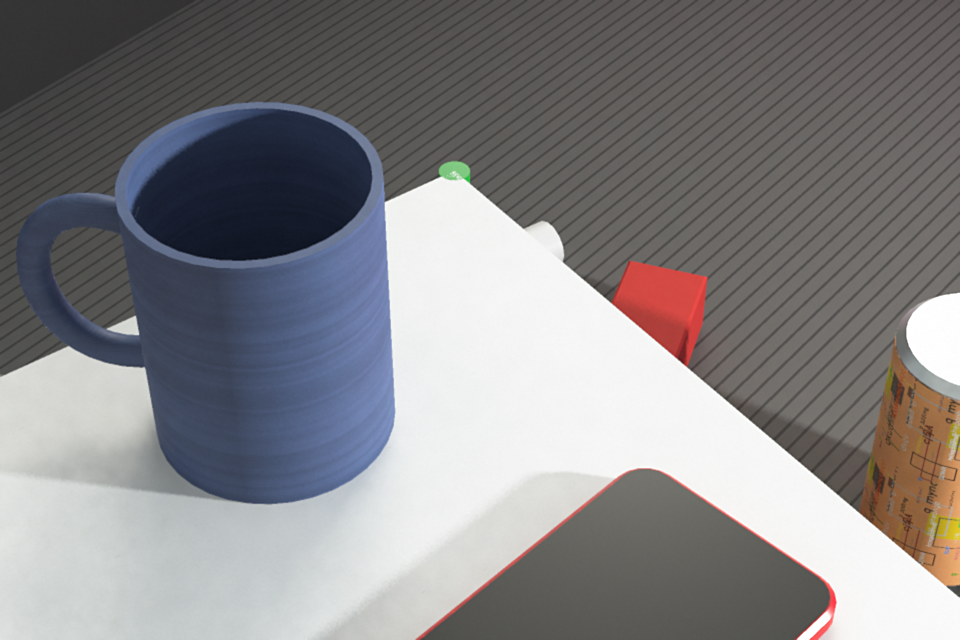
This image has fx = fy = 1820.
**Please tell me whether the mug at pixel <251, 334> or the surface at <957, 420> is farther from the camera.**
the surface at <957, 420>

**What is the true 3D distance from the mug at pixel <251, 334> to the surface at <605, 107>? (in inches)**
24.1 inches

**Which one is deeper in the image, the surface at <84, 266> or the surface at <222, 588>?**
the surface at <84, 266>

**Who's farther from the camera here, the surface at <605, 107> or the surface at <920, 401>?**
the surface at <605, 107>

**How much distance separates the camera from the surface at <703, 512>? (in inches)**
20.6 inches

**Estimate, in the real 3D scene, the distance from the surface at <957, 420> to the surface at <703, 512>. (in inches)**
9.8 inches

